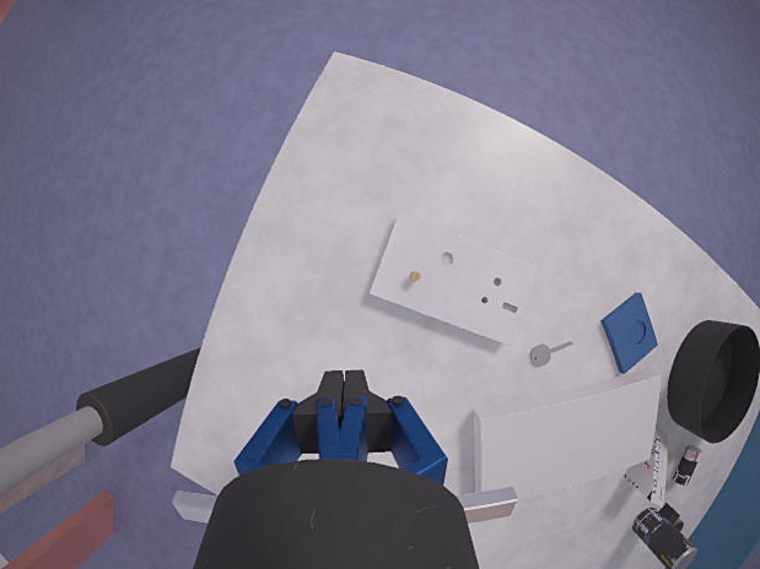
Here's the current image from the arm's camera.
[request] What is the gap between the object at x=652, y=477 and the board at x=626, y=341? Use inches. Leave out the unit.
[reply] 5.2
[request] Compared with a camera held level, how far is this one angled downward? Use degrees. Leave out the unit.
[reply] 88
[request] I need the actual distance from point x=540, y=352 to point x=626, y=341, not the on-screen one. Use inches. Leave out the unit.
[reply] 4.9
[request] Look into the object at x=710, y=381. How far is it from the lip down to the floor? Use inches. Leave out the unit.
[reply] 2.6
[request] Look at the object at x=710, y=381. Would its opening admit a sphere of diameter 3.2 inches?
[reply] Yes.
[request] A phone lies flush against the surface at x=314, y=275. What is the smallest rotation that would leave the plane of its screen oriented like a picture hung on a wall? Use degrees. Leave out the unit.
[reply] 90
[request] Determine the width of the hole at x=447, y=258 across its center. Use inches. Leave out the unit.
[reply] 0.5
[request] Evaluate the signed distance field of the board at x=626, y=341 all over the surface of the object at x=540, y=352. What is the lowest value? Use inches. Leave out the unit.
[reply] 1.9
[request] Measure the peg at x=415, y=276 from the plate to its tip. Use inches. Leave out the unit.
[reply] 0.6
